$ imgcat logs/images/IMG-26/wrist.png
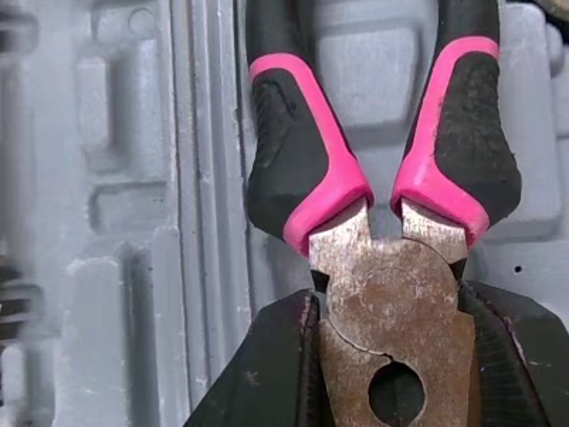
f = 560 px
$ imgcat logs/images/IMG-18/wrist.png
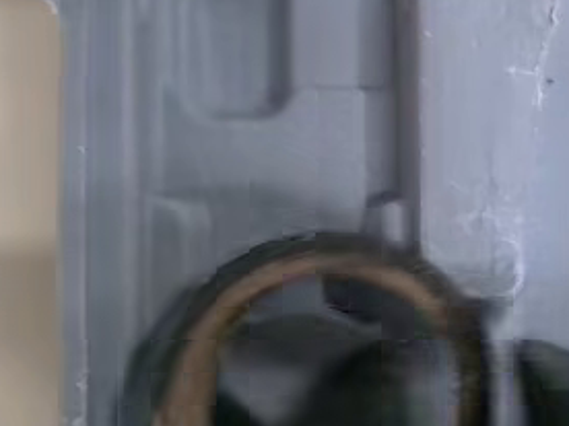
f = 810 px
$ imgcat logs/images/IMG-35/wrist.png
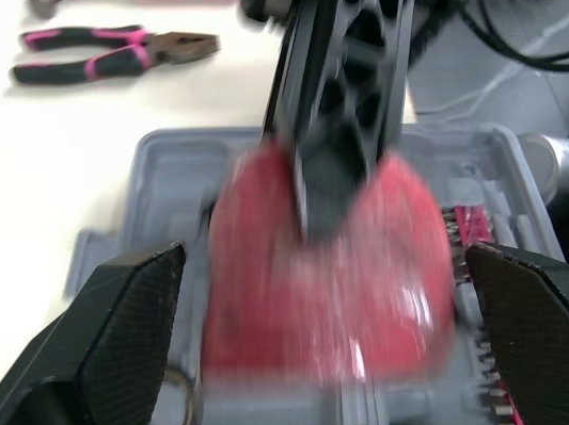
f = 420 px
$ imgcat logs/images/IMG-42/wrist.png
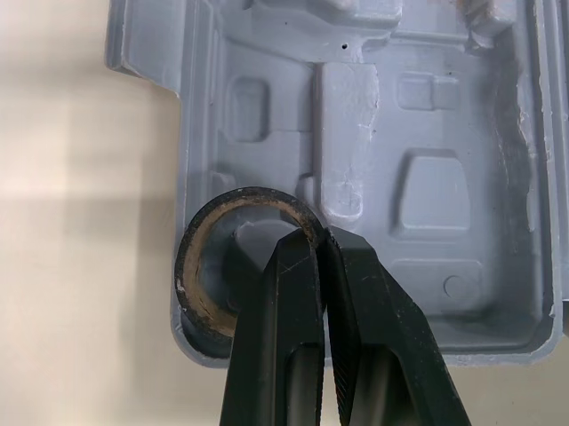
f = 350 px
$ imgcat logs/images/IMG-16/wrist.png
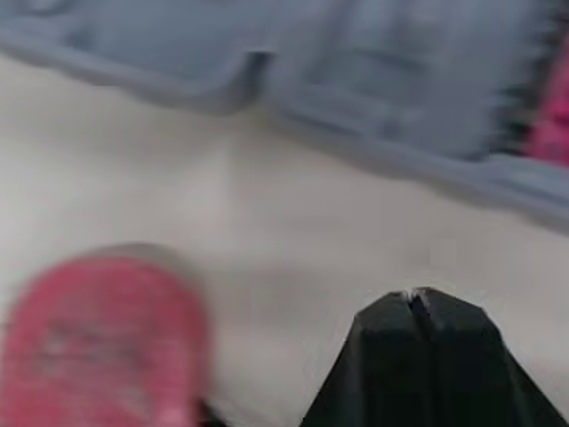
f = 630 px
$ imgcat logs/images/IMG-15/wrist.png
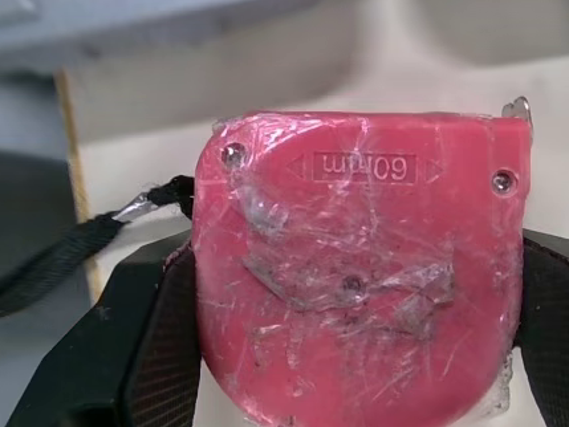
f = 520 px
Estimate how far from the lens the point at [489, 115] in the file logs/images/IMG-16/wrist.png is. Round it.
15 centimeters.

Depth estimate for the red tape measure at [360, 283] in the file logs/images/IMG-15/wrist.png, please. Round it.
The depth is 9 centimeters.

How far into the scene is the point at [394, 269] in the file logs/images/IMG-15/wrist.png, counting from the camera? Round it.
That's 9 centimeters.

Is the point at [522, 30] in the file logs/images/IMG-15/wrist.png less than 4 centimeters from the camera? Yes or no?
no

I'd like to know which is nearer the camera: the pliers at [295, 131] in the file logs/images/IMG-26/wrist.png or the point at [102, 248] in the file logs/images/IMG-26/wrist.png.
It looks like the pliers at [295, 131] in the file logs/images/IMG-26/wrist.png is nearer.

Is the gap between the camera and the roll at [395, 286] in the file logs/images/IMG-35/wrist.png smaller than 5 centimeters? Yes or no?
no

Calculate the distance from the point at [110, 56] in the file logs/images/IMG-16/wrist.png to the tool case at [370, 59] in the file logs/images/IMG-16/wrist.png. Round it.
Roughly 8 centimeters in a straight line.

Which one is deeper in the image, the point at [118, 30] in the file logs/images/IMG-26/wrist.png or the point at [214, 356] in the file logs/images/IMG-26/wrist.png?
The point at [118, 30] in the file logs/images/IMG-26/wrist.png is farther.

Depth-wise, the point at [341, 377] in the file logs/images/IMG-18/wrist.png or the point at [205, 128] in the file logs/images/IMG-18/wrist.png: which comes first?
The point at [341, 377] in the file logs/images/IMG-18/wrist.png, I think.

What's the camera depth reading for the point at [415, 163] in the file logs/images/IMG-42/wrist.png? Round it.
It's roughly 12 centimeters from the lens.

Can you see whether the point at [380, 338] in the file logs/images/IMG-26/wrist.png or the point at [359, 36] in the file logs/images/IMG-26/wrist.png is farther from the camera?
The point at [359, 36] in the file logs/images/IMG-26/wrist.png is more distant.

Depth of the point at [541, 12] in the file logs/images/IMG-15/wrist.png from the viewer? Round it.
It's roughly 10 centimeters from the lens.

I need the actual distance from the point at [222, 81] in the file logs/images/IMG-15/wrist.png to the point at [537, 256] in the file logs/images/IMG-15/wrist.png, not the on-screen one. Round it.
Looks like 7 centimeters.

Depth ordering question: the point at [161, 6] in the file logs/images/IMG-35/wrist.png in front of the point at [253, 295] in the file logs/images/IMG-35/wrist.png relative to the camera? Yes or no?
no

